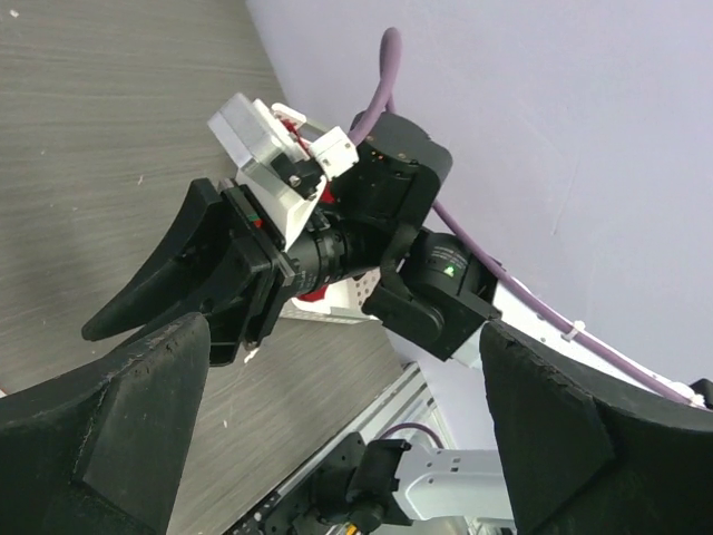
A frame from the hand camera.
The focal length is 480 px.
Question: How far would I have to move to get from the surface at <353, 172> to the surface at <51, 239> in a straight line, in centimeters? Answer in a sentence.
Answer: From the surface at <353, 172> to the surface at <51, 239> it is 34.5 centimetres.

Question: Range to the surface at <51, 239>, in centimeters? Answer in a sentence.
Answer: The surface at <51, 239> sits 46.5 centimetres from the camera.

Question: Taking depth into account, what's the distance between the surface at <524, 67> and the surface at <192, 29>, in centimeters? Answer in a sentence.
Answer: distance from the surface at <524, 67> to the surface at <192, 29> is roughly 47.7 centimetres

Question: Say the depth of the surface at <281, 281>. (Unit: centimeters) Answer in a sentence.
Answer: The surface at <281, 281> lies at roughly 26.3 centimetres from the camera.

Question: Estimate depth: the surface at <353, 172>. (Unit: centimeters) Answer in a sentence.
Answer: Relative to the camera, the surface at <353, 172> sits at a depth of 29.3 centimetres.

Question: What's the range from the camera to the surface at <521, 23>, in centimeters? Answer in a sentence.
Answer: The estimated depth of the surface at <521, 23> from the camera is 61.6 centimetres.

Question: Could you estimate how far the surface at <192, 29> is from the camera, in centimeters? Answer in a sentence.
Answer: Seen from the camera, the surface at <192, 29> lies at a depth of 70.5 centimetres.

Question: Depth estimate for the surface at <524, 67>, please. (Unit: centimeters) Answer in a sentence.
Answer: The estimated depth of the surface at <524, 67> from the camera is 62.9 centimetres.

